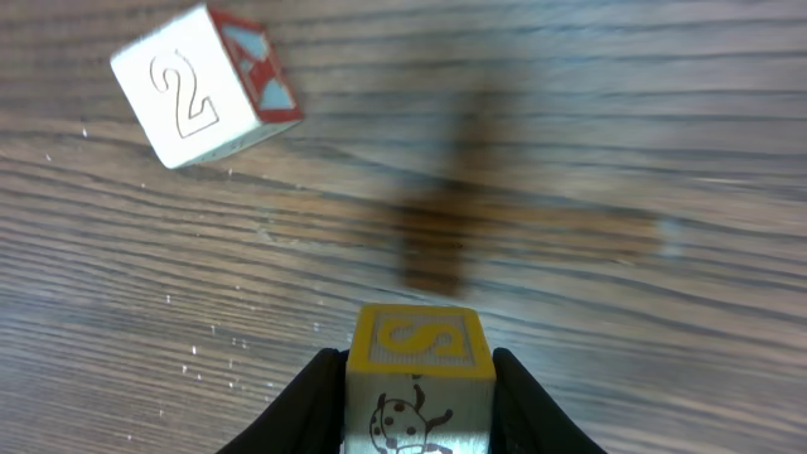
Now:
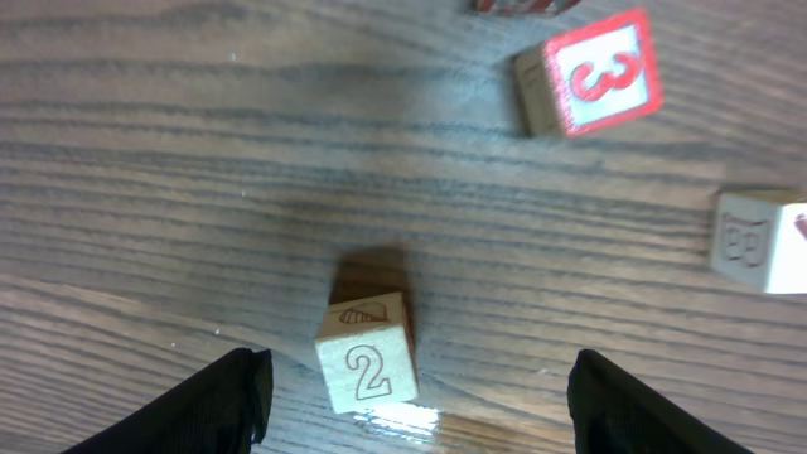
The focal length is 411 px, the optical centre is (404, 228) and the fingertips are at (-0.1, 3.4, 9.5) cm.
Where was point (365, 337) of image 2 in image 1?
[163, 39]
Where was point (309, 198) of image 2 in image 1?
out of view
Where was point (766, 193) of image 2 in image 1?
out of view
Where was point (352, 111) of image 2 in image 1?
out of view
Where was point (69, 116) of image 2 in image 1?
out of view
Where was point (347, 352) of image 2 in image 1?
[149, 66]
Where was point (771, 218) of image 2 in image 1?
out of view
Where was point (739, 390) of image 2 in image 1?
out of view
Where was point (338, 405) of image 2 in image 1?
[163, 152]
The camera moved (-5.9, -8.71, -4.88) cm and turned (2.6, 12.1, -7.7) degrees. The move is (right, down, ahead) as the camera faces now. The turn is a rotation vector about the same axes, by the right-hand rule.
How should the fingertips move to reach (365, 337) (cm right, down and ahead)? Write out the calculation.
Same point in image 1: (163, 39)
Lens distortion: small
With the camera's turn undone = (163, 39) rotated by (-2.6, -12.1, 7.7) degrees = (68, -7)
Disparity in y = -7 - 337 = -344 px
Pixels from centre = -7 - 228 = -235 px
Depth = (focal length * move down - pixels from centre * move ahead) / disparity = (411 * (-8.71) - (-235) * (-4.88)) / (-344) = (-3579.81 - 1146.8) / (-344) = -4726.61 / (-344) = 13.7 cm
Right of the camera = (x - centre x) * depth / focal length = (365 - 404) * 13.7 / 411 = -1.3 cm
Down from the camera = (y - centre y) * depth / focal length = (337 - 228) * 13.7 / 411 = 3.6 cm
Offset = (right, down, depth) - fingertips = (-1.3, 3.6, 13.7) - (-0.1, 3.4, 9.5) = (-1.2, 0.2, 4.2) cm
Would the fingertips close on that exact spot? no
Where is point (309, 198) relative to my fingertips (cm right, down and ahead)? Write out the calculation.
Same point in image 1: out of view, so can't triangulate
Depth by eye ≈ 15.6 cm
Right of the camera = (x - centre x) * depth / focal length = (309 - 404) * 15.6 / 411 = -3.6 cm
Down from the camera = (y - centre y) * depth / focal length = (198 - 228) * 15.6 / 411 = -1.1 cm
Offset = (right, down, depth) - fingertips = (-3.6, -1.1, 15.6) - (-0.1, 3.4, 9.5) = (-3.5, -4.5, 6.1) cm
Would the fingertips close on that exact spot? no
